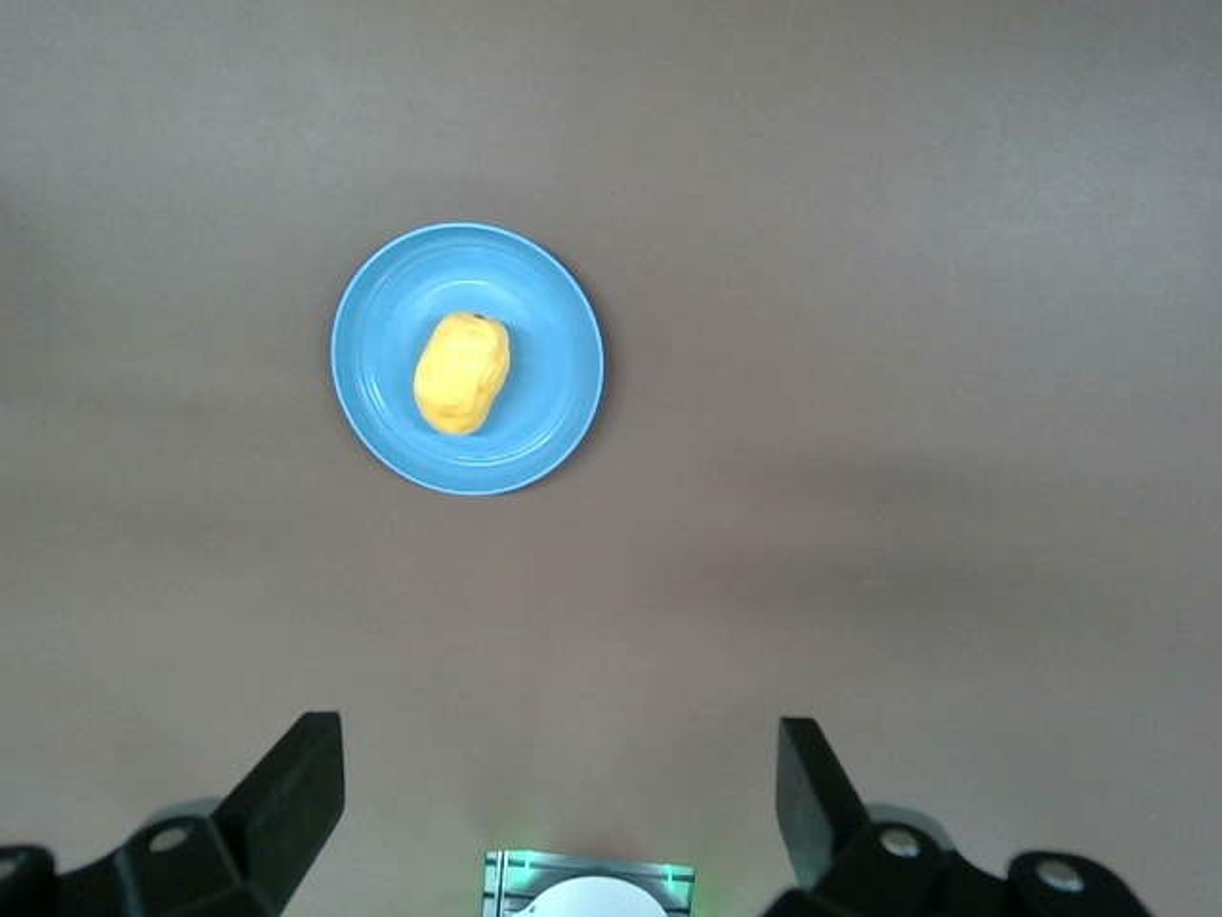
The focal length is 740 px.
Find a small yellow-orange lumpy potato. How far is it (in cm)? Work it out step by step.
Pixel: (464, 362)
Endpoints: (433, 427), (488, 318)
Size in pixels = √((488 − 433)² + (427 − 318)²) = 122 px
Real size ≈ 8.7 cm
Distance = focal length × real size / size in pixels = 740 × 8.7 / 122 = 52.8 cm
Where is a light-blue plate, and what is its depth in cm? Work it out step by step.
Pixel: (447, 268)
Endpoints: (333, 359), (602, 359)
Size in pixels = 602 − 333 = 269 px
Real size ≈ 19.8 cm
Distance = focal length × real size / size in pixels = 740 × 19.8 / 269 = 54.5 cm
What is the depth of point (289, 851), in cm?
12.4
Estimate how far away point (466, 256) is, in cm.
53.7
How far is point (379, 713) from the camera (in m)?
0.64
